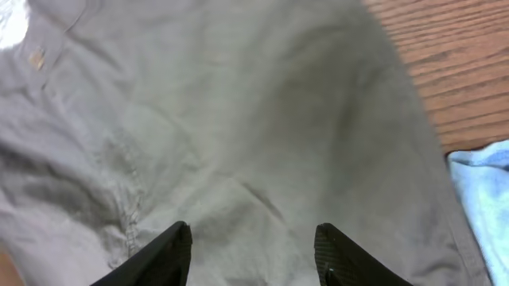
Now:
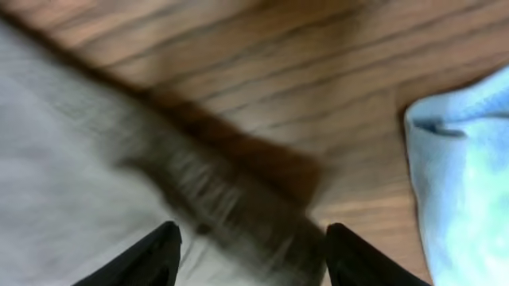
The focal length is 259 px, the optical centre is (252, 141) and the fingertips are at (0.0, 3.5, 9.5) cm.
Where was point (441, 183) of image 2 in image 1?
[469, 194]
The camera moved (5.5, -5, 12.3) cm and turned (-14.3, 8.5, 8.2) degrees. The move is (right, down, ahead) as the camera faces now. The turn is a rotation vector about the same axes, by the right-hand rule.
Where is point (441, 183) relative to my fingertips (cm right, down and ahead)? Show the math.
Match in image 1: (469, 194)
Lens distortion: small
Without the rotation = (469, 194) rotated by (14.3, -8.5, -8.2) degrees = (410, 101)
Parallax in y = 101 − 183 = -82 px
Pixels from centre = 101 − 141 = -40 px
Depth = (focal length × move down − pixels from centre × move ahead) ÷ parallax = (259 × (-5) − (-40) × 12.3) ÷ (-82) = (-1295 − (-492)) ÷ (-82) = -803 ÷ (-82) = 9.8 cm
Right of the camera = (x − centre x) × depth ÷ focal length = (441 − 252) × 9.8 ÷ 259 = 7.2 cm
Down from the camera = (y − centre y) × depth ÷ focal length = (183 − 141) × 9.8 ÷ 259 = 1.6 cm
Offset = (right, down, depth) − fingertips = (7.2, 1.6, 9.8) − (0.0, 3.5, 9.5) = (7.2, -1.9, 0.3) cm
Is that point where the fingertips would close? no
